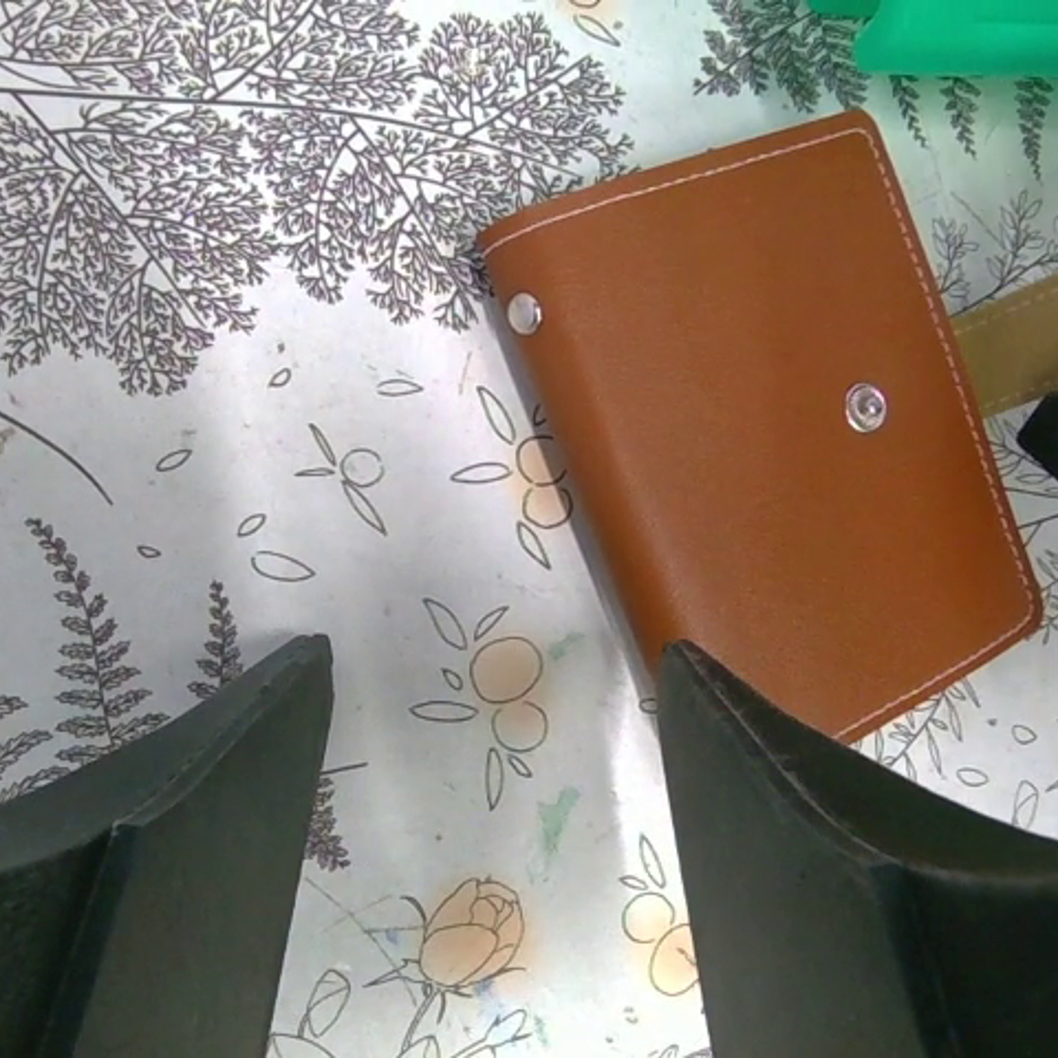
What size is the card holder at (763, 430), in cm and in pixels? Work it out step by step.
True span ≈ 10.4 cm
Edge pixels: (669, 164), (879, 726)
Apparent span = √((879 - 669)² + (726 - 164)²) = 600 px
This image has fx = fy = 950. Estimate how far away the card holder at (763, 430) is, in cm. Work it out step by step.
Distance from the camera = focal length × true span / apparent span = 950 × 10.4 / 600 = 16.5 cm
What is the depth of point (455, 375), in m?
0.162
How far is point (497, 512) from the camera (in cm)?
16.3
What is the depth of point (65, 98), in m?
0.147
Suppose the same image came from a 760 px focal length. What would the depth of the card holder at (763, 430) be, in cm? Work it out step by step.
Distance from the camera = focal length × true span / apparent span = 760 × 10.4 / 600 = 13.2 cm
